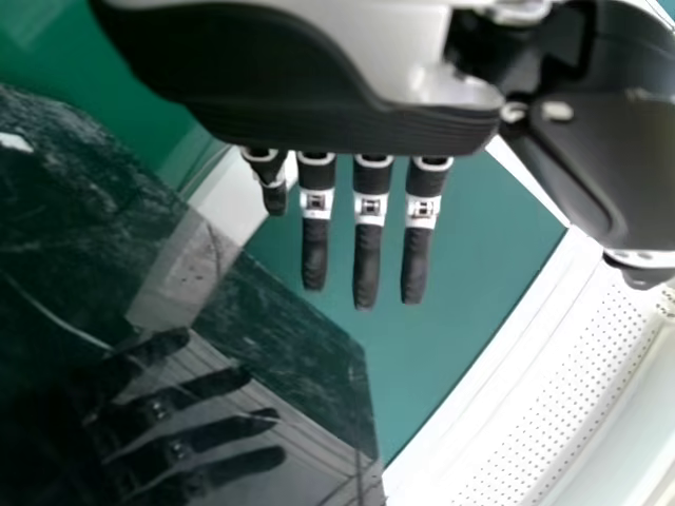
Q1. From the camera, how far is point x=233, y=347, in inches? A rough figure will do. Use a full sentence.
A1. The depth of point x=233, y=347 is 7 inches.

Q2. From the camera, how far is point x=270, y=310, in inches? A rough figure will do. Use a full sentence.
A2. The depth of point x=270, y=310 is 11 inches.

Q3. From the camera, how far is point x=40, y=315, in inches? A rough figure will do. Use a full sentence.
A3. The depth of point x=40, y=315 is 4 inches.

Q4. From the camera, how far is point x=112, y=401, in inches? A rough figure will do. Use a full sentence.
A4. The depth of point x=112, y=401 is 4 inches.

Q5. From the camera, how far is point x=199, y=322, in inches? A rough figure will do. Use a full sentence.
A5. The depth of point x=199, y=322 is 7 inches.

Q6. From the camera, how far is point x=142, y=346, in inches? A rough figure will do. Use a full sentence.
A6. The depth of point x=142, y=346 is 6 inches.

